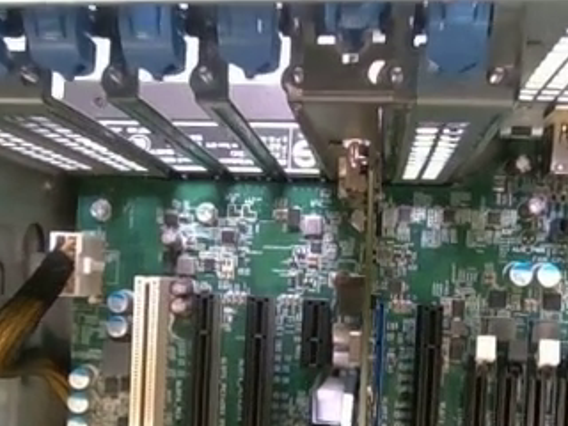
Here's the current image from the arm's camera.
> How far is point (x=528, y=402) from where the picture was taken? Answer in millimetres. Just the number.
243
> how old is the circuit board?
I can't tell its age from the photo.
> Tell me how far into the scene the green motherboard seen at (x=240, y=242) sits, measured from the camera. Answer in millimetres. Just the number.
265
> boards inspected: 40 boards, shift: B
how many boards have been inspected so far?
40 boards
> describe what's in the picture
The inside of a computer case, with a green circuit board carrying several expansion slots, a card plugged in, a dark cable at the left and metal slot brackets with blue clips along the top.
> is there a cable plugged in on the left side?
Yes, a dark cable goes into a white connector on the left.
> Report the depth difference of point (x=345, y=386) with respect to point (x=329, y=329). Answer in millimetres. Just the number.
-54
